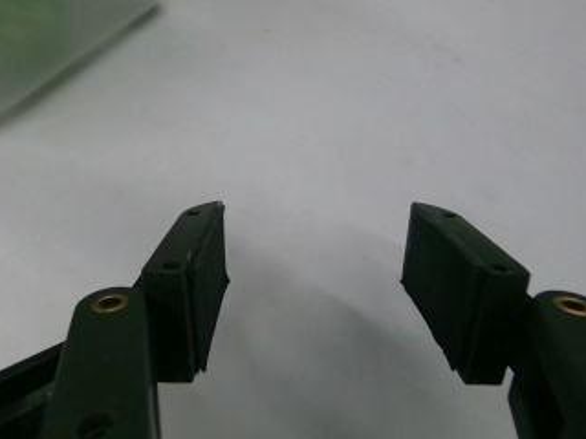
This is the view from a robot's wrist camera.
* **camera depth of the spot at (579, 214):** 159 mm
* **viewer distance to the spot at (471, 52):** 221 mm
* **farther item, the spot at (151, 220) vs the spot at (566, 33):** The spot at (566, 33)
